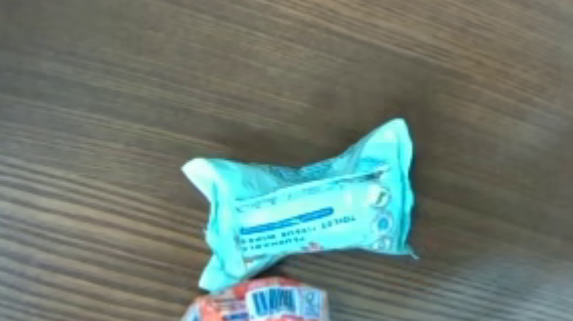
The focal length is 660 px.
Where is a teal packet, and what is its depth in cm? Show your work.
Position in the image: (332, 203)
Edge pixels: (207, 223), (408, 185)
Span in the image = sqrt((408 - 207)^2 + (223 - 185)^2) = 205 px
Physical span ≈ 10.9 cm
Distance = focal length * physical span / span in the image = 660 * 10.9 / 205 = 35.1 cm
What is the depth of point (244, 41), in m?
0.36
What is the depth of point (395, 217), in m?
0.35
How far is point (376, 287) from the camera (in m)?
0.40
